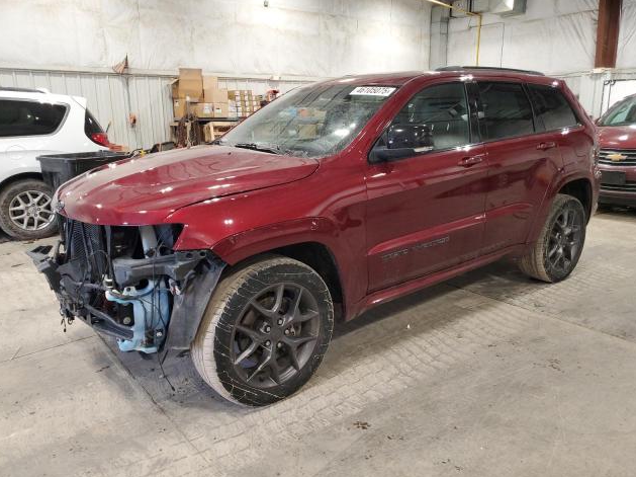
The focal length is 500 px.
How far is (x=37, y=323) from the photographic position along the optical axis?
3.57 meters

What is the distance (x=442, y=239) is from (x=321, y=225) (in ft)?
3.19

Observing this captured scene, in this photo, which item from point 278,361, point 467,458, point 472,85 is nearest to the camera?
point 467,458

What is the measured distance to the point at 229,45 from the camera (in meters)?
11.0

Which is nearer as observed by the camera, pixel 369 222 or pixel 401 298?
pixel 369 222

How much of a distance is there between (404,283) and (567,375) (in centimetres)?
102

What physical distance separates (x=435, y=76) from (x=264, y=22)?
9415mm

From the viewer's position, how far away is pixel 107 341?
3258 millimetres

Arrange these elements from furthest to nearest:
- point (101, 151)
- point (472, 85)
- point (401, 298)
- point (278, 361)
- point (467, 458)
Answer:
point (101, 151)
point (401, 298)
point (472, 85)
point (278, 361)
point (467, 458)

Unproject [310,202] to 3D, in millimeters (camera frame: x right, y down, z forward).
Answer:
(-34, -176, 2428)

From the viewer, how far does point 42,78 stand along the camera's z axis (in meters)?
8.95

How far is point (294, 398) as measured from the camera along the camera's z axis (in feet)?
8.55

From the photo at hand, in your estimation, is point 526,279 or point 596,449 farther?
point 526,279

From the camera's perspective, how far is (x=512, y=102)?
3529 millimetres

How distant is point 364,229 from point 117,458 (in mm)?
1576

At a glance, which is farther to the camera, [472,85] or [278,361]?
[472,85]

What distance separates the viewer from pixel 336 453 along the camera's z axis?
2.19 m

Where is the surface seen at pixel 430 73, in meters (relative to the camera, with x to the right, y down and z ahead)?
(0.70, -1.02, 3.13)

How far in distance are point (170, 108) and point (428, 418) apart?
377 inches

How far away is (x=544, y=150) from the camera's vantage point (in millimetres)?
3618

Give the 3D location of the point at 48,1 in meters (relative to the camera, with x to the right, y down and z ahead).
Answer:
(-4.74, -4.15, 8.84)

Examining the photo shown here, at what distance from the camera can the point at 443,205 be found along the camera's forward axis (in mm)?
3033

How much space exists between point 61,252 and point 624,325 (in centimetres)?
357
